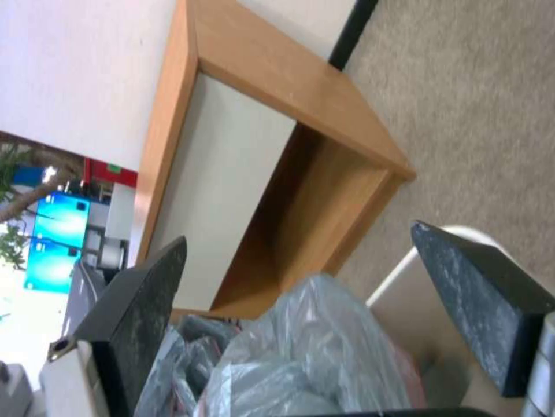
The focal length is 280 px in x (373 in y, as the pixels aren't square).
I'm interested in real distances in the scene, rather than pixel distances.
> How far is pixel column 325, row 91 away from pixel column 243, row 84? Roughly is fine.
~232 millimetres.
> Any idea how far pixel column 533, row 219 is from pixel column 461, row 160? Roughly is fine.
~127 millimetres.
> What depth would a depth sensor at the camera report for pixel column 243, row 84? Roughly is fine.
~360 millimetres.
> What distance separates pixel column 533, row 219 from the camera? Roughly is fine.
~394 millimetres.
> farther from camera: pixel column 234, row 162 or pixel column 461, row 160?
Pixel column 461, row 160.
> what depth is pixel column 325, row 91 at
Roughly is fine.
~542 millimetres.
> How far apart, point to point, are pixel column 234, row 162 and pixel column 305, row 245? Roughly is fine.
~329 millimetres.
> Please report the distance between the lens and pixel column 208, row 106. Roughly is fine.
~361 millimetres.
